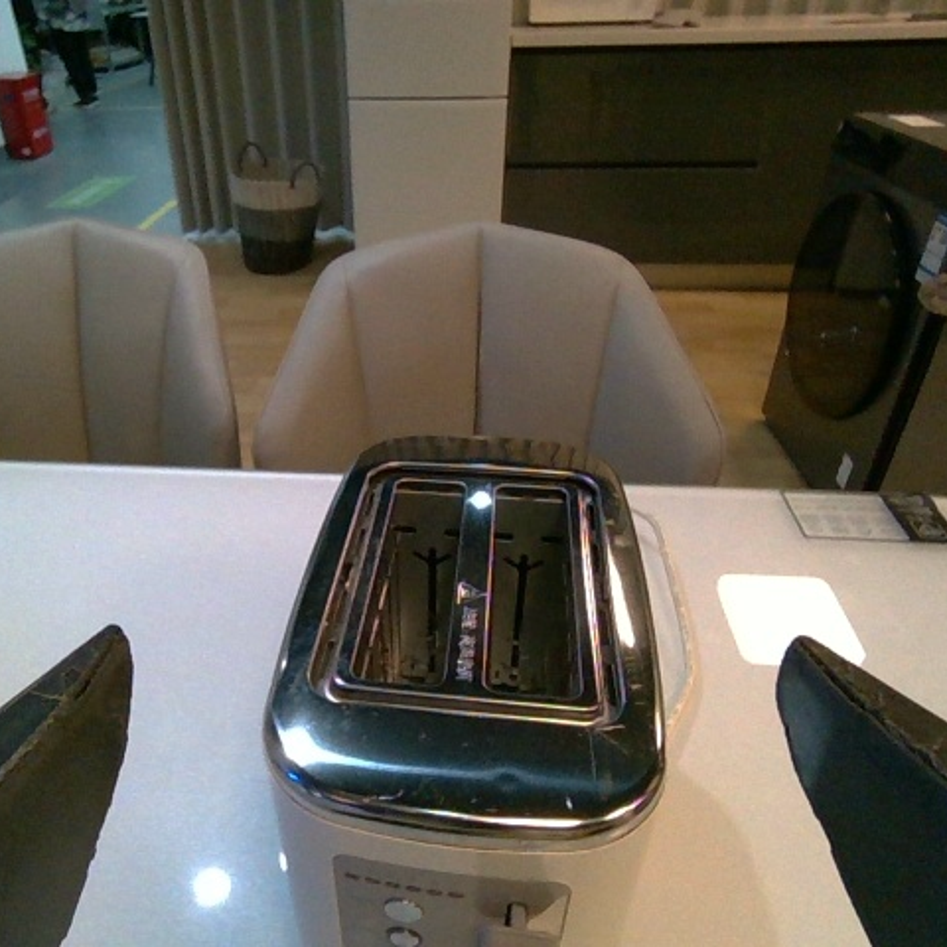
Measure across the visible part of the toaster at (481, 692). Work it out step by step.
True span: about 14.9 cm
Edge pixels: (271, 692), (659, 692)
Apparent span = 659 - 271 = 388 px
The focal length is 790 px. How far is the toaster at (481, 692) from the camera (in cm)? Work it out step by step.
Distance from the camera = focal length * true span / apparent span = 790 * 14.9 / 388 = 30.3 cm
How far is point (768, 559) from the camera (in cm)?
66.4
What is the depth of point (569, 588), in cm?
36.0
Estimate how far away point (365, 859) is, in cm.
27.8
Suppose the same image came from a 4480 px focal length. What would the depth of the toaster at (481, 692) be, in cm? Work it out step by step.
Distance from the camera = focal length * true span / apparent span = 4480 * 14.9 / 388 = 172.0 cm
